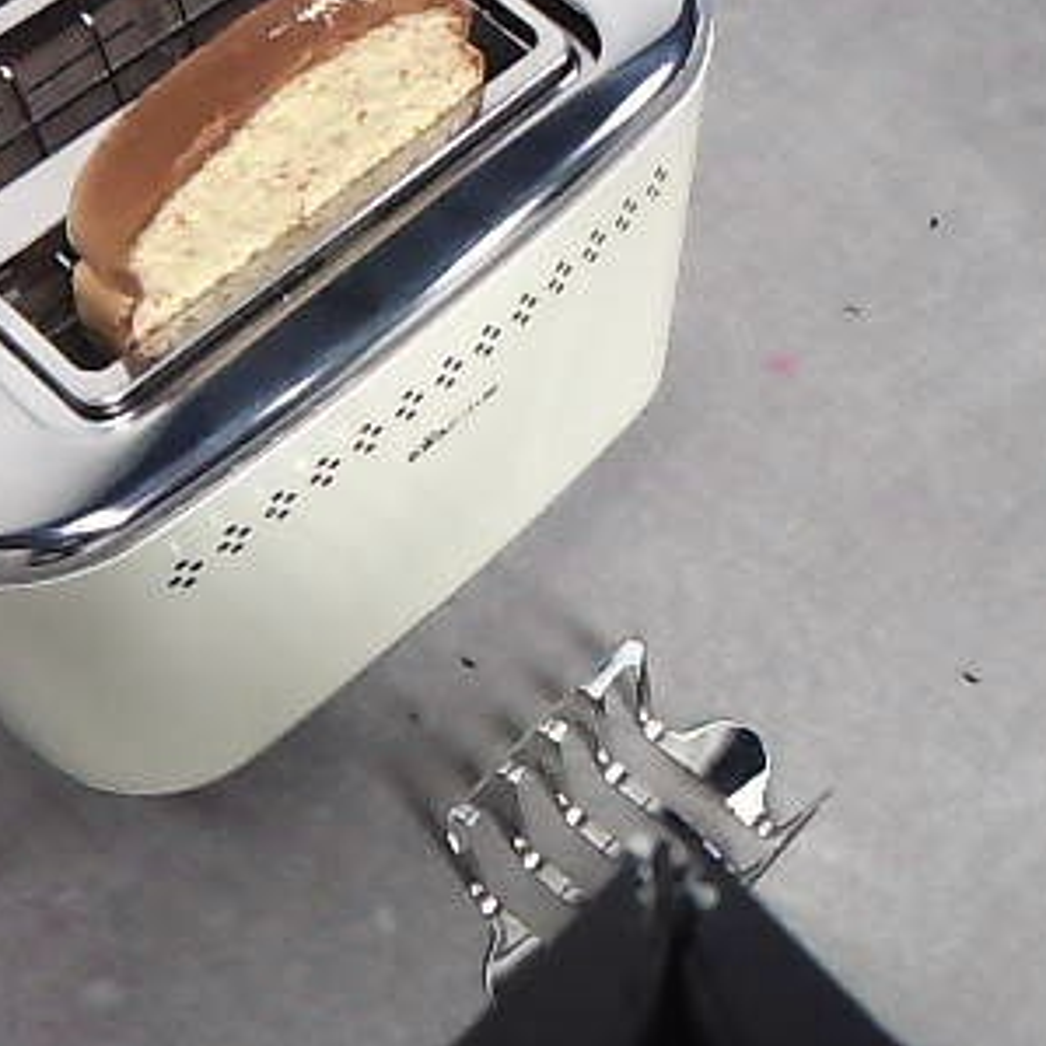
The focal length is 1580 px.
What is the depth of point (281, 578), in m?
0.40
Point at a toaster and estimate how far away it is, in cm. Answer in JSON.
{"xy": [152, 554], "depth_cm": 35.1}
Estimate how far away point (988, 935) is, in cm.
49.4
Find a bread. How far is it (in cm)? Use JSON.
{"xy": [348, 75], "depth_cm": 33.7}
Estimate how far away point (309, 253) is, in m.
0.36
